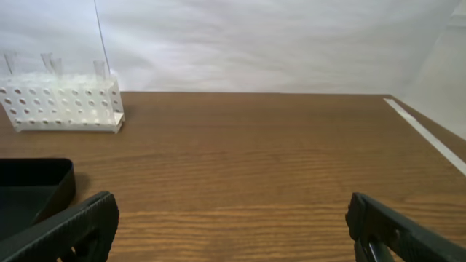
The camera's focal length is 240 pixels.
Q: left or right of the gripper, the black rectangular tray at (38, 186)?
A: left
Q: does the white perforated plastic rack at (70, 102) fall within 10 inches of gripper tips
A: no
Q: How far forward along the gripper's axis does the black rectangular tray sit relative to the gripper's fingertips?
A: 6.8 inches
